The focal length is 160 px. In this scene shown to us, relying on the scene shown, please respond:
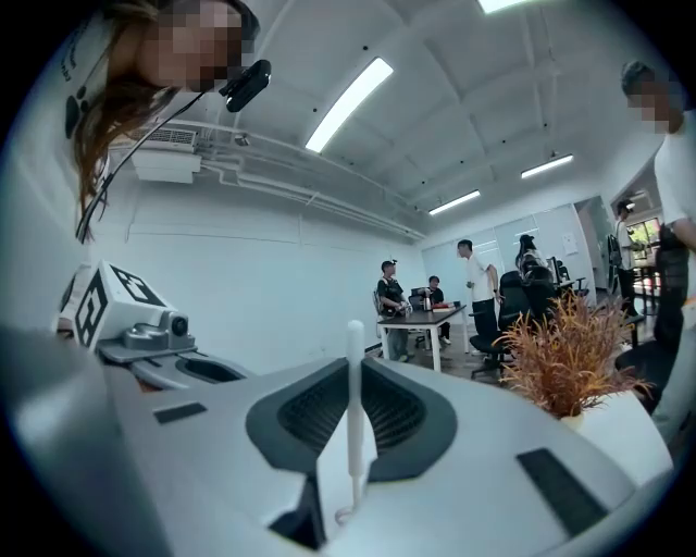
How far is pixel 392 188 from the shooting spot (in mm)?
3947

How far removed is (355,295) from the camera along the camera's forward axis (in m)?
3.247

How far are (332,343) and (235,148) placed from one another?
11.257ft

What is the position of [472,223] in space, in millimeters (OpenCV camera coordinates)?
(3336, -1469, 3809)

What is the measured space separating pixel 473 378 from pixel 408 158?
12.995ft

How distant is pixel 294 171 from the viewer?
2667 mm

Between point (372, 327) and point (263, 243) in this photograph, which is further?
point (372, 327)

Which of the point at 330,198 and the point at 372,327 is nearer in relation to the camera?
the point at 330,198

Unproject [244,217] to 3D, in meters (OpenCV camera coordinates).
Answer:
(-1.672, -0.937, 2.225)

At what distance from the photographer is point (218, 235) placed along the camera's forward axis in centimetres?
196.3

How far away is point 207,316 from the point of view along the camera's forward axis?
5.708 feet

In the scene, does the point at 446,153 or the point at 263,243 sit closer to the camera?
the point at 263,243

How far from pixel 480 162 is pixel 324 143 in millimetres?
3512

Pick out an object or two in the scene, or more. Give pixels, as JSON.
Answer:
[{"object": "dried plant", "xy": [564, 366]}, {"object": "toothbrush", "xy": [356, 425]}]

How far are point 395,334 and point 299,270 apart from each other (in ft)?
6.082

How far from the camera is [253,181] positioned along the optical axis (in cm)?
185.8

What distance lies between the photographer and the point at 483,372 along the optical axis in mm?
1493

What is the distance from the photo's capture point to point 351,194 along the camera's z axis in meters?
3.471
